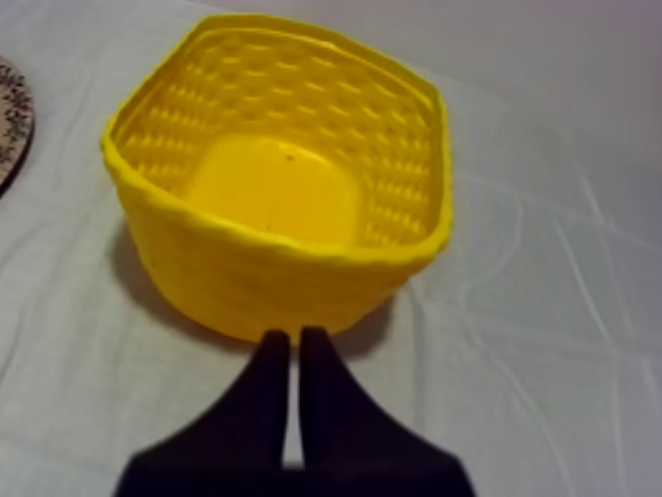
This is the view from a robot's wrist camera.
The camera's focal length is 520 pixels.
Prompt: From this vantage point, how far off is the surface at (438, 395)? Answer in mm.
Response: Depth: 311 millimetres.

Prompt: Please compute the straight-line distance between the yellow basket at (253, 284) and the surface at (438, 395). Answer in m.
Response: Estimated: 0.154 metres.

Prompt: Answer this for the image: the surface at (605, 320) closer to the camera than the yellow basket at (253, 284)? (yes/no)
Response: no

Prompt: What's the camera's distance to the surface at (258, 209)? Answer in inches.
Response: That's 14.2 inches.

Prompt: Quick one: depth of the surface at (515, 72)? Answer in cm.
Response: 60.4 centimetres from the camera.

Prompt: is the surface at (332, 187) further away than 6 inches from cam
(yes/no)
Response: yes

